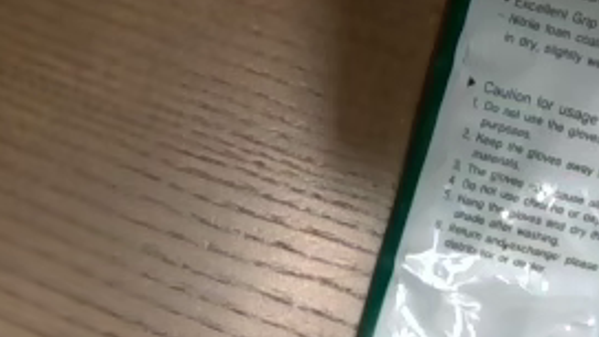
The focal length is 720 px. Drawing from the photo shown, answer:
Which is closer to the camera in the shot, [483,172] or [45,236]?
[483,172]

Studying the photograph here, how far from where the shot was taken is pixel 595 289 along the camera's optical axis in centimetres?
15.4

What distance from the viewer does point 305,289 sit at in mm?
178

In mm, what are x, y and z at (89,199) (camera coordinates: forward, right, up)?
(185, -51, -8)

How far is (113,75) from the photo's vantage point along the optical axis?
0.18 metres

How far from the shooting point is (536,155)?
5.96 inches

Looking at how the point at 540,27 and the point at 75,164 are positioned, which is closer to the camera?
the point at 540,27

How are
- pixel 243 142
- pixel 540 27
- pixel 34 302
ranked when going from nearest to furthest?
pixel 540 27
pixel 243 142
pixel 34 302

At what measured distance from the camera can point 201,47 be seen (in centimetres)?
17.0

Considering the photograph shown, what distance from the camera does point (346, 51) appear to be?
6.43 inches

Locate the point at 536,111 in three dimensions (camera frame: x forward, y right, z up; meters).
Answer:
(0.150, 0.051, 0.012)

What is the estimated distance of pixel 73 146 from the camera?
18.2 centimetres

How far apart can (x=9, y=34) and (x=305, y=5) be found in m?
0.07

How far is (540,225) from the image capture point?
15.4 cm

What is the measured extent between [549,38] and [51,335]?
5.72 inches

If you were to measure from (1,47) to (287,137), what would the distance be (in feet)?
0.23

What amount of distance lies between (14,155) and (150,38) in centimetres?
4.6

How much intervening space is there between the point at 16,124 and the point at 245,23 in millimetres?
63

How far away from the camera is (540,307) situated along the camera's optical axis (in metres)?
0.16

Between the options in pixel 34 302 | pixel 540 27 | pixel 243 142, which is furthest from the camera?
pixel 34 302

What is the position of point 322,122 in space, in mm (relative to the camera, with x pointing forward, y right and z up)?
(168, 6, 11)

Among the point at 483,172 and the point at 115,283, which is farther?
the point at 115,283

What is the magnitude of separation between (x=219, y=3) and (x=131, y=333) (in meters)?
0.09
